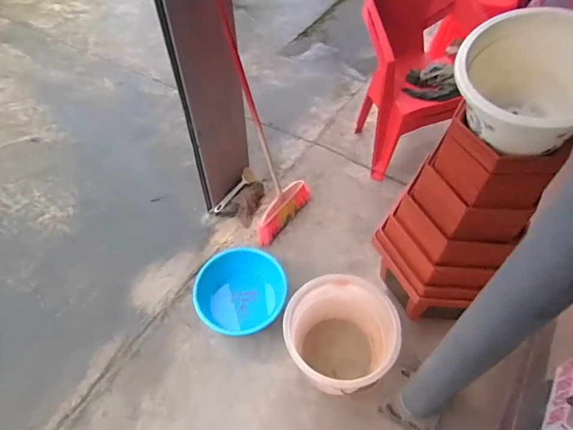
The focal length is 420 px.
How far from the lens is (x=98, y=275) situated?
1.69 m

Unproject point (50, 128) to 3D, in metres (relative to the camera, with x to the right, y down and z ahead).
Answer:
(-1.217, -0.444, 2.180)

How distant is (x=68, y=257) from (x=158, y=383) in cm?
65.8

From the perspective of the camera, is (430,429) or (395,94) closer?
(430,429)

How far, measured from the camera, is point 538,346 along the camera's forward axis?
133.3 cm

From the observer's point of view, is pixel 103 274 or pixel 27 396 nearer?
pixel 27 396

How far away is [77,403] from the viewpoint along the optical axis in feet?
4.47

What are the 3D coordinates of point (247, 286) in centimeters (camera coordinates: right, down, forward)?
(-13.8, 25.3, 150.8)

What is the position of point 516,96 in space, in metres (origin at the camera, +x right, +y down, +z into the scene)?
(0.553, -0.285, 1.017)

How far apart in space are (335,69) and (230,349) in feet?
5.90

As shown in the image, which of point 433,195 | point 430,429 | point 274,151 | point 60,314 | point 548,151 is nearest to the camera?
point 548,151

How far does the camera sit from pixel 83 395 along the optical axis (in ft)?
4.52

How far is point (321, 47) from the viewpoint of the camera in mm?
2638

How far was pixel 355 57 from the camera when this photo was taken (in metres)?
2.51

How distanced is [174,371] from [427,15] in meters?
1.71

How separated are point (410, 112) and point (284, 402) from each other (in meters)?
1.19

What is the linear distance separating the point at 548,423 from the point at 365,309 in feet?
1.78

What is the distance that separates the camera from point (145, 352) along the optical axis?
1442 mm

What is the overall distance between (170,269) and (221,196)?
0.36 meters

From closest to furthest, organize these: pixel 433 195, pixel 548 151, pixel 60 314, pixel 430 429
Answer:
pixel 548 151 < pixel 433 195 < pixel 430 429 < pixel 60 314

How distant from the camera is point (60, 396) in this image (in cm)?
145.9

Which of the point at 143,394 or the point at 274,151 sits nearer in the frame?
the point at 143,394

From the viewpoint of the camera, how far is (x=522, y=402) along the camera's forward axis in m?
1.31
